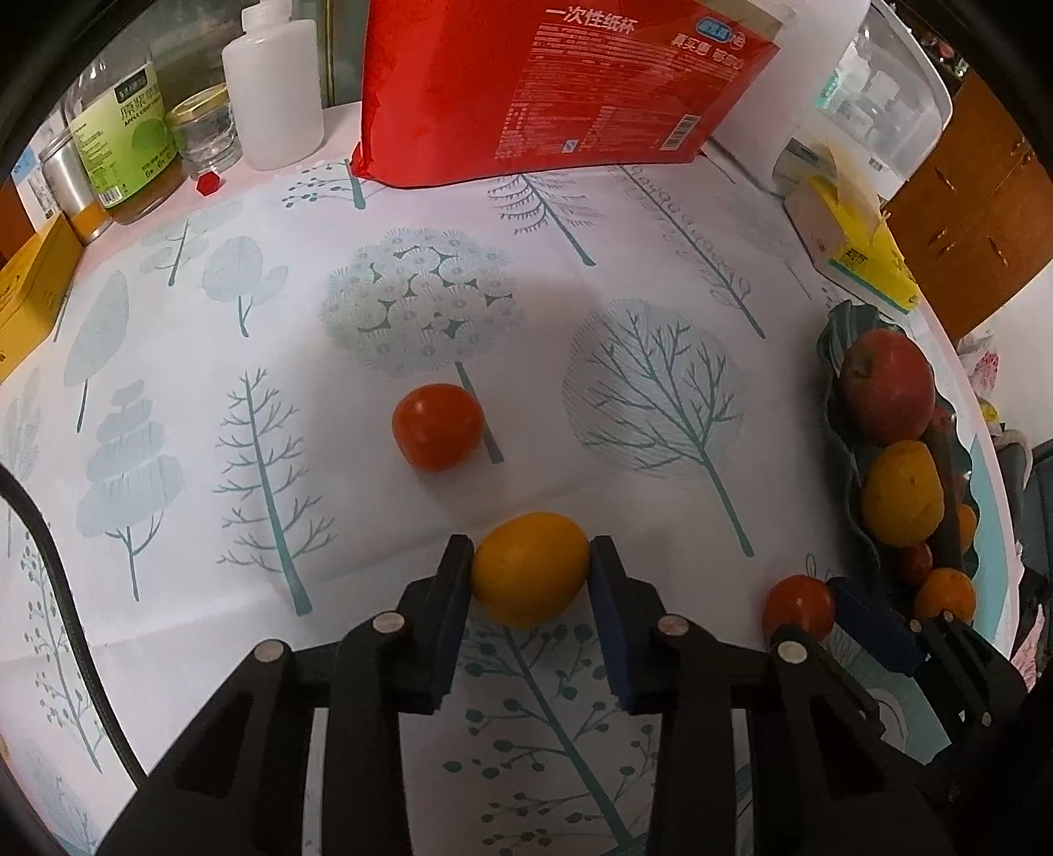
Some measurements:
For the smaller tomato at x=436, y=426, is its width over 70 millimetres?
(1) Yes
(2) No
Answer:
2
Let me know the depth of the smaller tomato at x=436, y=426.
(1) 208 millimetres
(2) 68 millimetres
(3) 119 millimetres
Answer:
3
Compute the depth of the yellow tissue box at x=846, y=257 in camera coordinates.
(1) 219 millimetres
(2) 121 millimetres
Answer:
1
